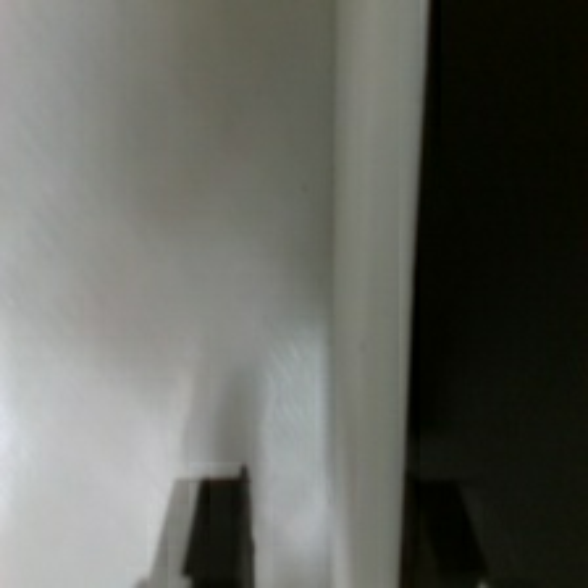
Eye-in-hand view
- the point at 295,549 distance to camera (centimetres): 9.2
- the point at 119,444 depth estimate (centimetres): 8.5
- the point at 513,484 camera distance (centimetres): 9.8
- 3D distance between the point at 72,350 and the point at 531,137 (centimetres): 9.3
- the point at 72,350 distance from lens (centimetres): 8.1
